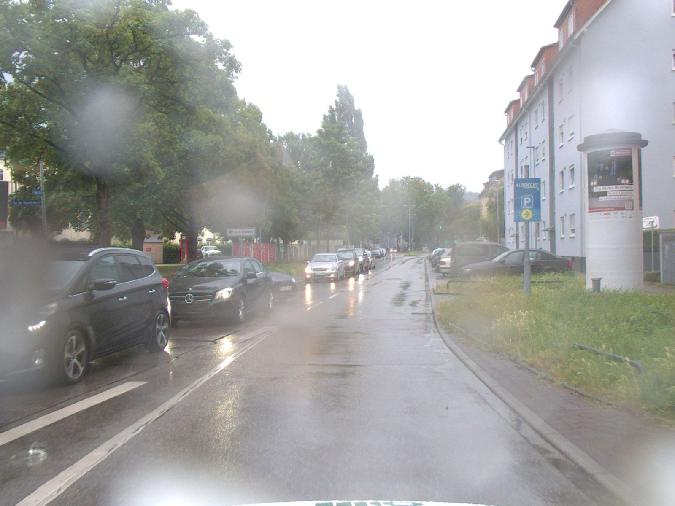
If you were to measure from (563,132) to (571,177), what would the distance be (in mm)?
3497

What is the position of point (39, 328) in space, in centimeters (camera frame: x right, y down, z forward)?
(-340, 82, 774)

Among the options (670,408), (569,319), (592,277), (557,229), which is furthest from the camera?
(557,229)

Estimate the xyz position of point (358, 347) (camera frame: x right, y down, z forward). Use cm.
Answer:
(35, 148, 1124)

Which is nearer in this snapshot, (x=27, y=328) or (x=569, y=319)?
(x=27, y=328)

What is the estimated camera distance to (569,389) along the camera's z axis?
755 cm

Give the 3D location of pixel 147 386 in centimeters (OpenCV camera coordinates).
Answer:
(-224, 149, 801)

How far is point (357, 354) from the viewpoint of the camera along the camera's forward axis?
10.4 meters

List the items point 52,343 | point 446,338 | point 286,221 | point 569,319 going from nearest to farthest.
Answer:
point 52,343 < point 569,319 < point 446,338 < point 286,221

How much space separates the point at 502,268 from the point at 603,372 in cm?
1974

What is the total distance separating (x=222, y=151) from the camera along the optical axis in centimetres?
3181

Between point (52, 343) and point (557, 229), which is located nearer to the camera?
point (52, 343)

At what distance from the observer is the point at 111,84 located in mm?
15204

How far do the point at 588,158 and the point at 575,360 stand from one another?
10376 mm

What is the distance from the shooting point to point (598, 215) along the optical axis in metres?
16.7

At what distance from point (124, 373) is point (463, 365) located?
458cm

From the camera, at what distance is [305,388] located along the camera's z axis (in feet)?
25.5

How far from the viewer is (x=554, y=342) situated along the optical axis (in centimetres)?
903

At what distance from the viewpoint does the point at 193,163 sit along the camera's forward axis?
32167 millimetres

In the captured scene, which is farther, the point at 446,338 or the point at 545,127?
the point at 545,127

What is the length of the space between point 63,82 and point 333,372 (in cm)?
1278

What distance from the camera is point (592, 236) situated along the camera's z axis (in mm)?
17623

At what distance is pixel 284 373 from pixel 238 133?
3492 cm
